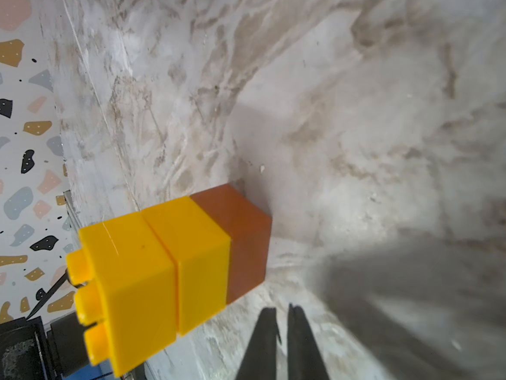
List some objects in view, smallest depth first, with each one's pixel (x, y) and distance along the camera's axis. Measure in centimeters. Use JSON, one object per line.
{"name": "yellow toy block", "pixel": [130, 291], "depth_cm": 8.2}
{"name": "yellow toy block", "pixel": [199, 248], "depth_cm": 9.7}
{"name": "brown toy block", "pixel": [248, 227], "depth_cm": 11.0}

